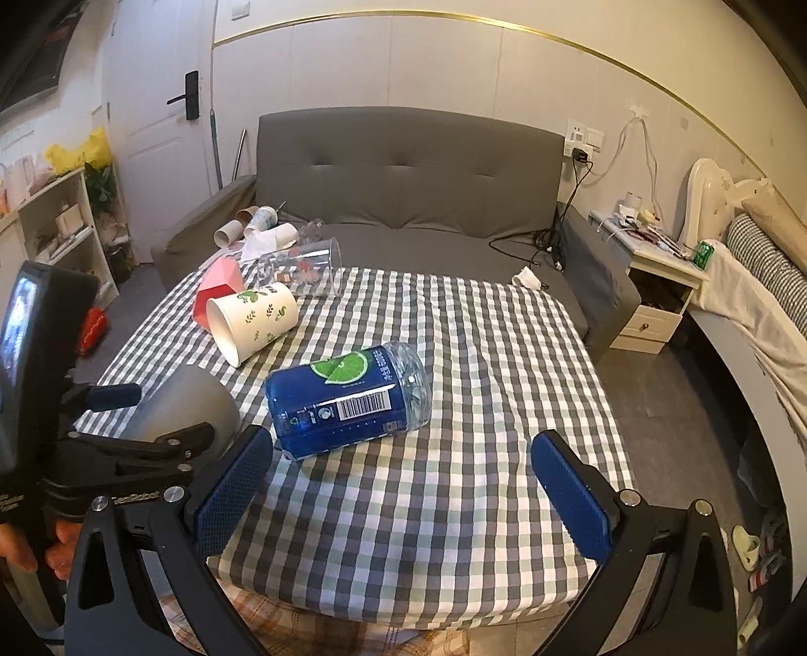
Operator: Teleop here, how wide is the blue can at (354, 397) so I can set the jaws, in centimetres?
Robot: Something like 6.1 centimetres.
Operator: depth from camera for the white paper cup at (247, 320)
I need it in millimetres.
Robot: Looks like 260 millimetres.
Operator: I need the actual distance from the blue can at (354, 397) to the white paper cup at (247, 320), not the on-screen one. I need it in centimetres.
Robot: I'd say 14.0 centimetres.
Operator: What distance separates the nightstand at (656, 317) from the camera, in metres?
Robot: About 0.984 metres.
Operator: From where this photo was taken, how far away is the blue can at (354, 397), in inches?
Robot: Its depth is about 7.7 inches.
